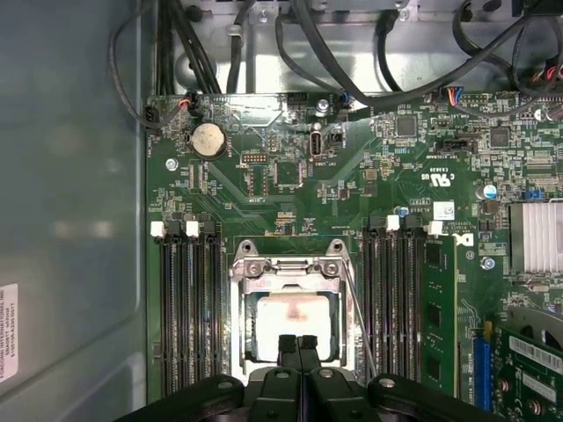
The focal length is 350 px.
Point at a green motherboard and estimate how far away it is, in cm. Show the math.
Position in the image: (409, 189)
Opposite edges: (147, 251), (512, 251)
Size in the image = 512 - 147 = 365 px
Real size: about 22.5 cm
Depth = focal length * real size / size in the image = 350 * 22.5 / 365 = 21.6 cm
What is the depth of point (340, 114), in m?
0.22
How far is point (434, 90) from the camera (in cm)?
21.2
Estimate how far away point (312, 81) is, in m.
0.23
